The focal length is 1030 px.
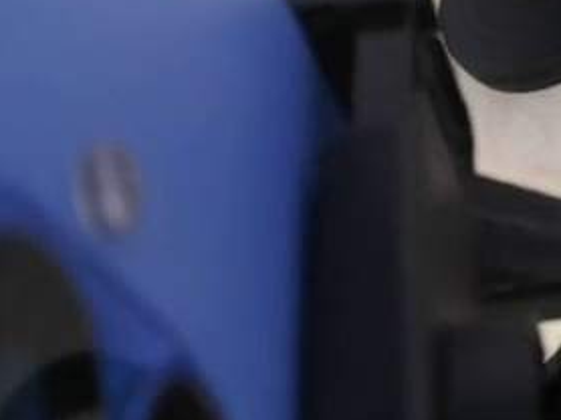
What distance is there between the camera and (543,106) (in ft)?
1.546

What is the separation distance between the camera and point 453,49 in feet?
1.663

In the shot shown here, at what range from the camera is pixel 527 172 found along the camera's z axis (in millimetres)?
466

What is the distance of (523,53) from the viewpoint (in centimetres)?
47.1

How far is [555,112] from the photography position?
465 millimetres
